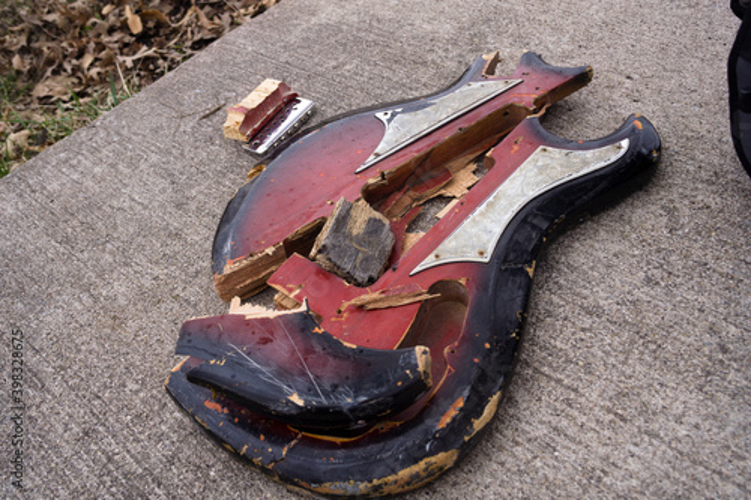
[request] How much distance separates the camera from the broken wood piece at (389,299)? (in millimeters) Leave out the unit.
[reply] 557
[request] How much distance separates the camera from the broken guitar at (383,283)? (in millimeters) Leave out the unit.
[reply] 572
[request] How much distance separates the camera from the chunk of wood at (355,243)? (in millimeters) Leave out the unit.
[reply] 590
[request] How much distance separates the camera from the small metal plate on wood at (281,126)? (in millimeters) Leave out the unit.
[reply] 761
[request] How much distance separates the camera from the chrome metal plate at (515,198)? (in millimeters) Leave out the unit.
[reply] 601
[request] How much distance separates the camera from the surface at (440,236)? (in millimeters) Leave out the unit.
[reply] 590
